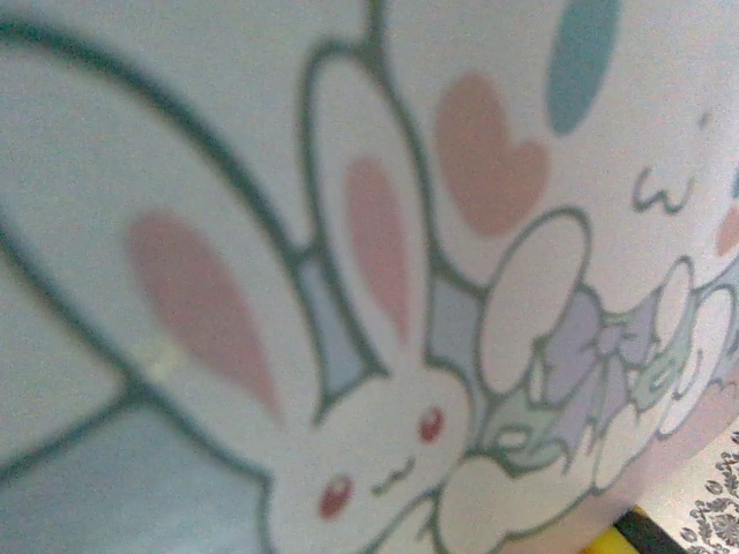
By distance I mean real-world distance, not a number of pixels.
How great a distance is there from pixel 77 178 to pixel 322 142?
1.60 inches

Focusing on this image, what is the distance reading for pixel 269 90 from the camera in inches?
3.02

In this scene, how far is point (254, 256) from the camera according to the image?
8.4 centimetres

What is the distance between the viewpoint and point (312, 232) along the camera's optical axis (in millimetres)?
89

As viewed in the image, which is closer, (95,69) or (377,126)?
(95,69)

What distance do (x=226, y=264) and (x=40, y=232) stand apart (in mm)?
28

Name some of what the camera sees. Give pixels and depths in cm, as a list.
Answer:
- pale-blue cartoon-printed tin (382, 300): 10.3 cm

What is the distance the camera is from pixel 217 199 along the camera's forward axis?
78mm

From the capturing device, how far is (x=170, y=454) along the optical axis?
0.088 m

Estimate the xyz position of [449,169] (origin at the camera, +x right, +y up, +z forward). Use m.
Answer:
(0.020, 0.025, 0.102)

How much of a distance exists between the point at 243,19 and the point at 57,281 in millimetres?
50

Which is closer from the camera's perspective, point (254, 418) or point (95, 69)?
point (95, 69)

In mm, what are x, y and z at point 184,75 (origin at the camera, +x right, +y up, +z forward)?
(-28, 32, 70)

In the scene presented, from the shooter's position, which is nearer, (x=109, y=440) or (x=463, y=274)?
(x=109, y=440)

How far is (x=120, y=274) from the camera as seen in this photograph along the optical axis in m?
0.074

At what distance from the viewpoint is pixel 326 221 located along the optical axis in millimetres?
90

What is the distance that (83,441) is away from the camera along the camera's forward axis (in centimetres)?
8.0
